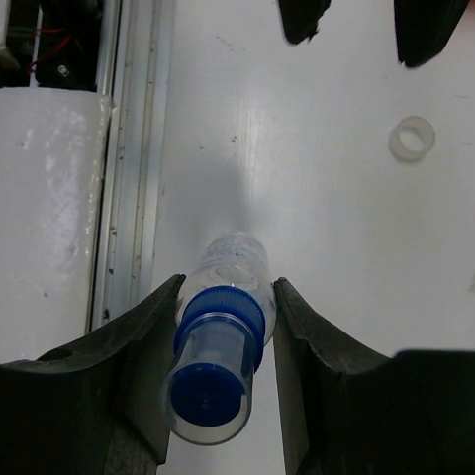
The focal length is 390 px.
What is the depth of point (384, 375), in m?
0.04
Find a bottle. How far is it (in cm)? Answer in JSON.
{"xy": [221, 321], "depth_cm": 9.1}
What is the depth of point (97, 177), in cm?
44.4
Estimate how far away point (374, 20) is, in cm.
50.3
